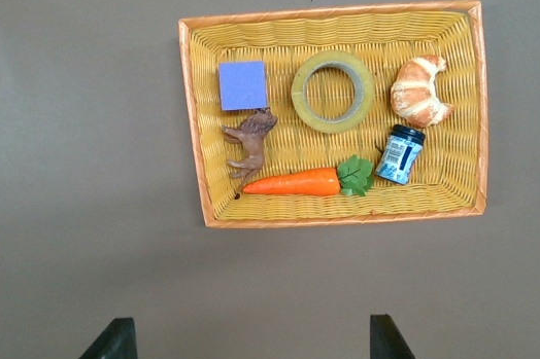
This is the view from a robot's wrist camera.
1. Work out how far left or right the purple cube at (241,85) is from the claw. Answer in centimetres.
left by 3.6
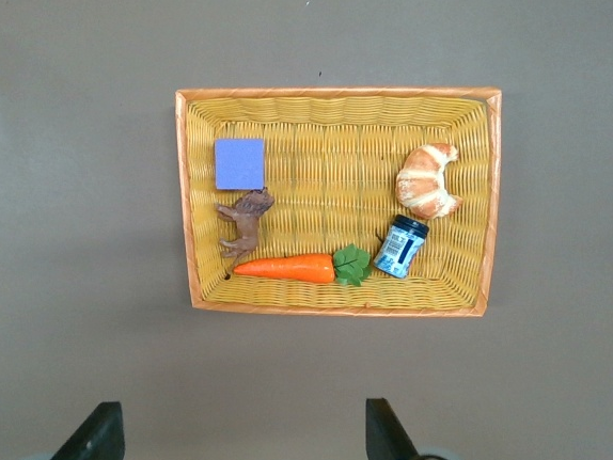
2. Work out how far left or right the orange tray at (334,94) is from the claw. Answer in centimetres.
right by 8.7
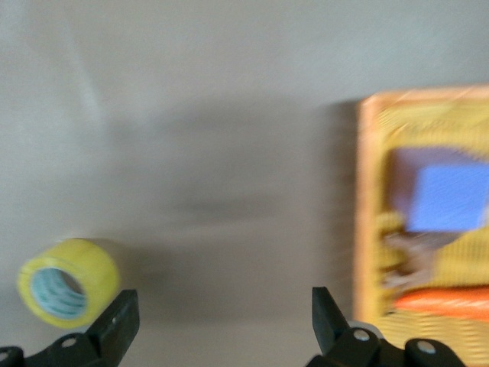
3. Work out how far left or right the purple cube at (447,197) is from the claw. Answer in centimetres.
right by 18.0
